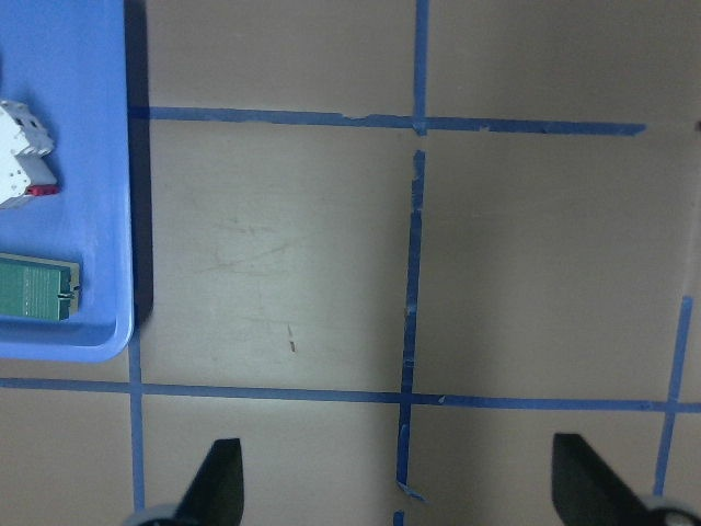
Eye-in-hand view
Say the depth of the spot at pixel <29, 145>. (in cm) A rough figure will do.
38 centimetres
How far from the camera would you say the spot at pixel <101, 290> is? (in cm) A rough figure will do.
42 centimetres
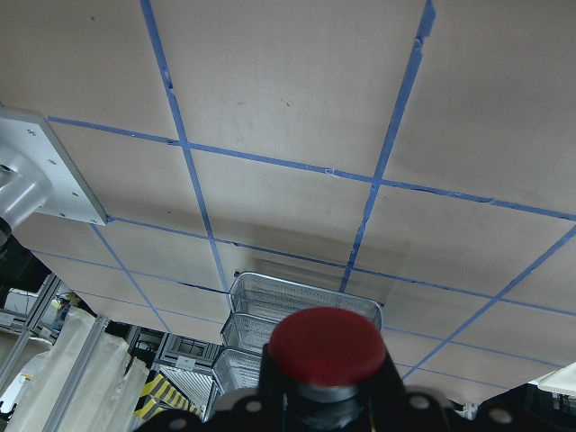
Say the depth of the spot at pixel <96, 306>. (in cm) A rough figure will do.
127 centimetres
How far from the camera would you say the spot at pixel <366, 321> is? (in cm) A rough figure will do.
14 centimetres
